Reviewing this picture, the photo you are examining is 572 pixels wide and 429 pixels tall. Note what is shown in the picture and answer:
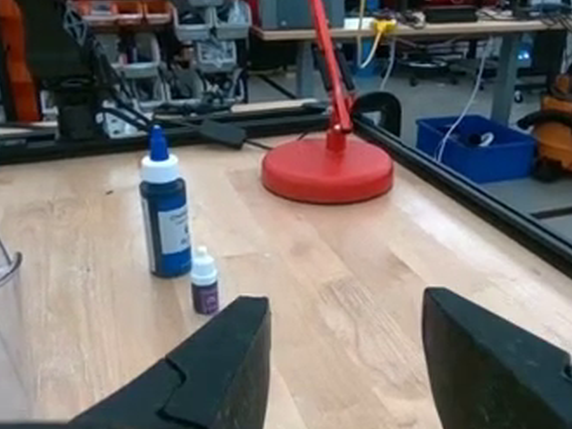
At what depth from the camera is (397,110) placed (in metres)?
0.871

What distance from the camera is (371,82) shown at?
3.474m

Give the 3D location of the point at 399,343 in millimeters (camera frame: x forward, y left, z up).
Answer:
(384, -78, -88)

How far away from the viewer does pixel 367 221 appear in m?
0.549

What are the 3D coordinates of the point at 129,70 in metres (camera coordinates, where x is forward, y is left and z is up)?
(2.282, 0.636, 0.587)

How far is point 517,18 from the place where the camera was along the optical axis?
272.1 centimetres

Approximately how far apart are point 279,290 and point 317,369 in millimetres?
95

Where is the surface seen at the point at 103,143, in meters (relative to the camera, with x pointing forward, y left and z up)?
(0.719, 0.233, 0.091)

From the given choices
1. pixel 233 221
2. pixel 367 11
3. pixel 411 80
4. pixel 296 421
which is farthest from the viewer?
pixel 411 80

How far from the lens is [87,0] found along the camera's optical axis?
83.16 inches

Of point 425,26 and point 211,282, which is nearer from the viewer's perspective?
point 211,282

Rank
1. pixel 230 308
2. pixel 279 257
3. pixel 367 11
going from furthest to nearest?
pixel 367 11, pixel 279 257, pixel 230 308

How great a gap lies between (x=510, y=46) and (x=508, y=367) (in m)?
3.174

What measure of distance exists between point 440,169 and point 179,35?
1.849 meters

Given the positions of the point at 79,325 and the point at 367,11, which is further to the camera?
the point at 367,11

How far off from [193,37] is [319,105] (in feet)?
5.075

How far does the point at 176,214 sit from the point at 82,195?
224 millimetres

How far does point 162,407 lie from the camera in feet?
0.200

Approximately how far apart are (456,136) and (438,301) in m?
2.920

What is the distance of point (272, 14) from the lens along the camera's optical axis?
2.279 metres

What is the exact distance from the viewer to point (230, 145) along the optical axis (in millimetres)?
742

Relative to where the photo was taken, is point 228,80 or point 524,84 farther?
point 524,84

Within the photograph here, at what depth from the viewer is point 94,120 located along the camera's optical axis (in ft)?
2.362
